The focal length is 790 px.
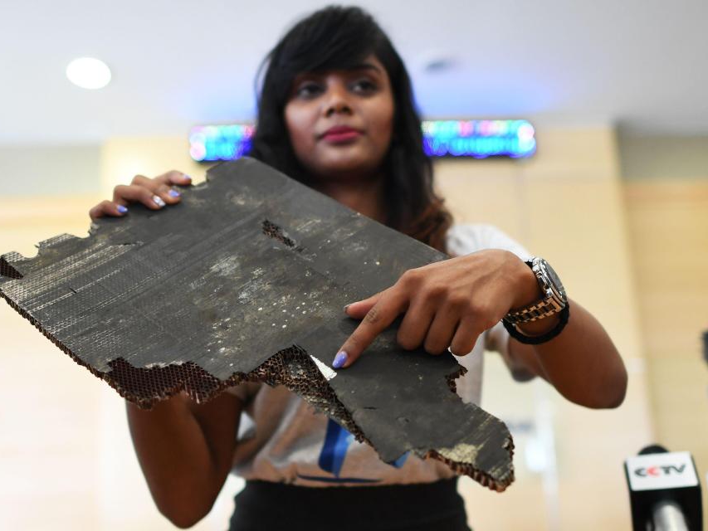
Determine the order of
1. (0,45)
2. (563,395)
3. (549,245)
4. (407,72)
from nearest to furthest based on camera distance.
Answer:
(563,395)
(407,72)
(0,45)
(549,245)

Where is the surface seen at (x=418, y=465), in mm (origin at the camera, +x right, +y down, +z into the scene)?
(85, 261, 1031)

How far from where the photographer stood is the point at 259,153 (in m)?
1.28

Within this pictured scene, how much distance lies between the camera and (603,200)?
3606mm

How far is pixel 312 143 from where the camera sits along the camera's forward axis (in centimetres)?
118

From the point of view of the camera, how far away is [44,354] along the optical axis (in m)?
3.51

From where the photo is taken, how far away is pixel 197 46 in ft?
10.1

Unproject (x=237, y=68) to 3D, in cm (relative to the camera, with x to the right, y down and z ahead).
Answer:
(-48, -81, 324)

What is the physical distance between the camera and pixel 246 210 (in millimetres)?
890

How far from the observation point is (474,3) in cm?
285

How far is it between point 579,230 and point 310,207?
9.39 ft

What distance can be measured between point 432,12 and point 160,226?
7.46 feet

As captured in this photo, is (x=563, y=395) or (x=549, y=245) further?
(x=549, y=245)

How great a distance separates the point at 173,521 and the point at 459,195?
2686 mm

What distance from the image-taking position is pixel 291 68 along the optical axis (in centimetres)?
125

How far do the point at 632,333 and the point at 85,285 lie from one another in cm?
301

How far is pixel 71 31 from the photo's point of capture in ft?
9.60

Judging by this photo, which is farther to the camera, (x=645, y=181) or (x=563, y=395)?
(x=645, y=181)

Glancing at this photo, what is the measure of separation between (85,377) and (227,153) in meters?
1.18

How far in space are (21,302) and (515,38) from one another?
2693mm

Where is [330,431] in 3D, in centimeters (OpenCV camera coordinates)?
(-3, 22, 105)

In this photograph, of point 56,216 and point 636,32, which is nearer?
point 636,32

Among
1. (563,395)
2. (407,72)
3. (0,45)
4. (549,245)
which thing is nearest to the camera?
(563,395)
